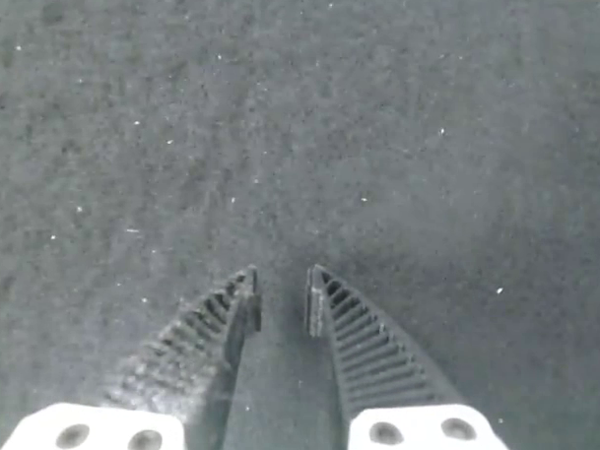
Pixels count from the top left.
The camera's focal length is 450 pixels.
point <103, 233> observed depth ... 138 mm.
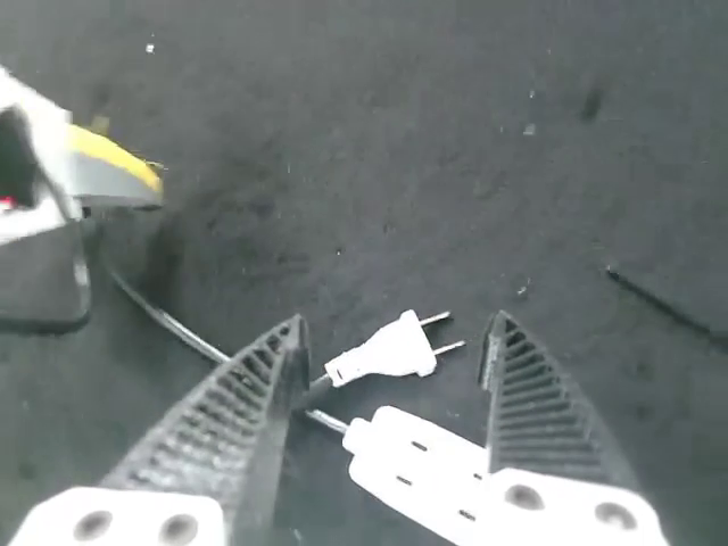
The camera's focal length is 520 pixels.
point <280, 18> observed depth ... 293 mm.
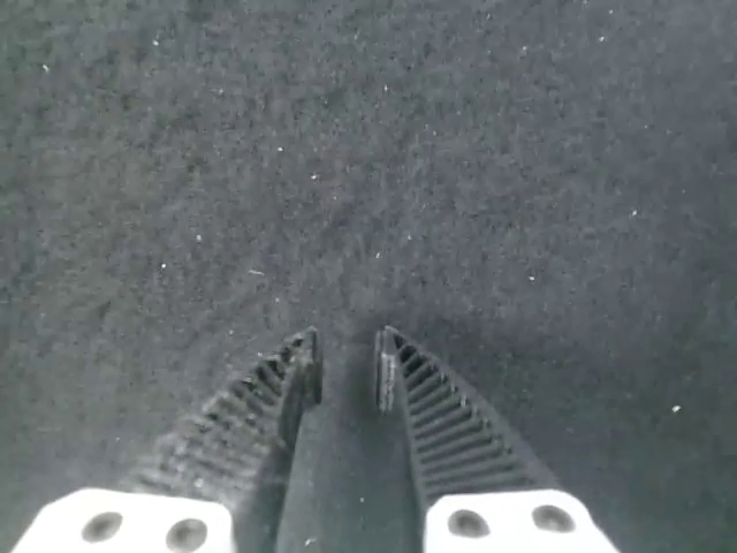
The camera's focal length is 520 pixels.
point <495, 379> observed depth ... 130 mm.
